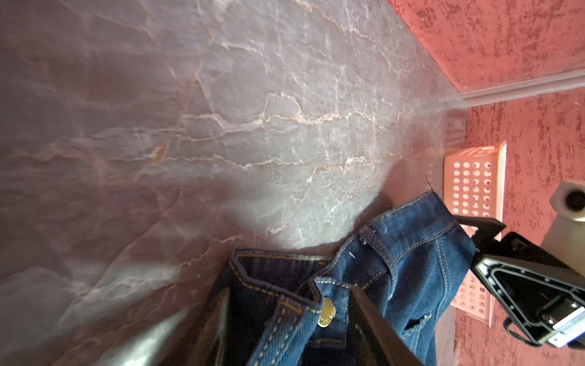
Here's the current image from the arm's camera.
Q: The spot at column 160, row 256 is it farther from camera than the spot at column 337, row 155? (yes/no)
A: No
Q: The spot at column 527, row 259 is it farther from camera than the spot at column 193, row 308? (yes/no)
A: Yes
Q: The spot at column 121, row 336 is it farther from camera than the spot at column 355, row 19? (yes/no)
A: No
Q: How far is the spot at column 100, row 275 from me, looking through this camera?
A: The depth is 76 mm.
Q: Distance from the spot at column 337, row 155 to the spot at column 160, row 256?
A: ~138 mm
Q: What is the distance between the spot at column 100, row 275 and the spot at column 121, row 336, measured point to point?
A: It comes to 26 mm.
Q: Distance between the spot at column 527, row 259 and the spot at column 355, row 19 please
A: About 294 mm apart.
